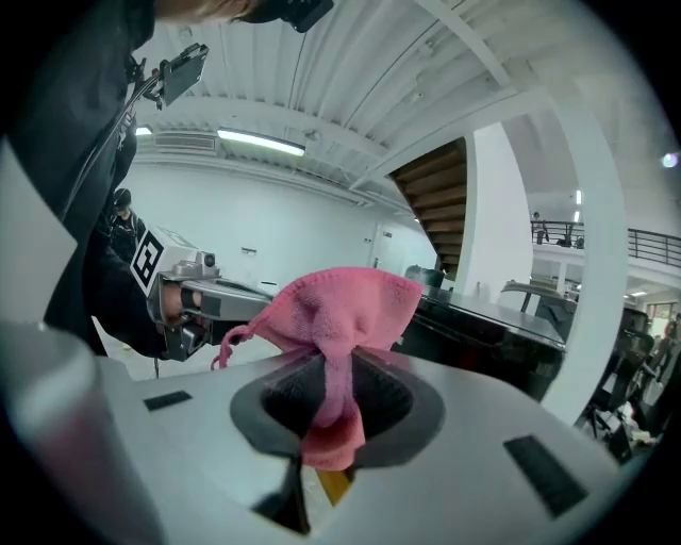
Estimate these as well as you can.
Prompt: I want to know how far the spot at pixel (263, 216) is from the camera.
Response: Around 2.90 m.

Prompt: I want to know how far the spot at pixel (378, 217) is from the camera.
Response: Around 3.82 m.

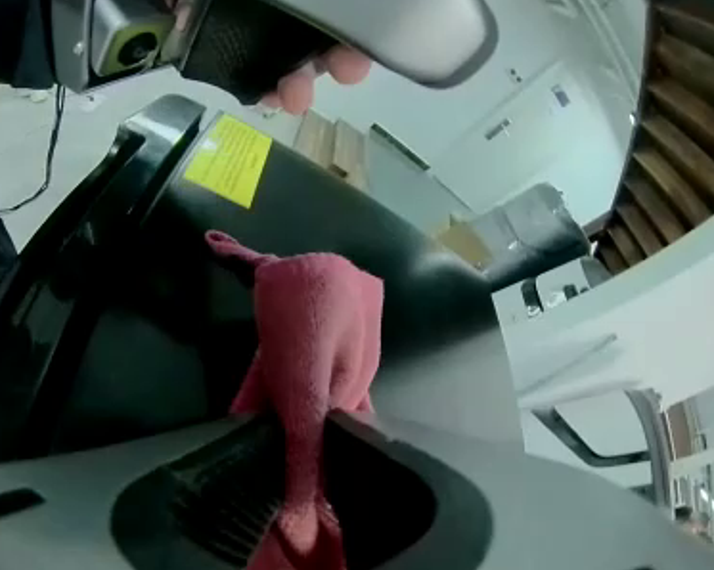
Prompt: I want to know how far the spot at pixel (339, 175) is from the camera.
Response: Around 2.48 m.

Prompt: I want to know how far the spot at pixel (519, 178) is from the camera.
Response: Around 3.49 m.

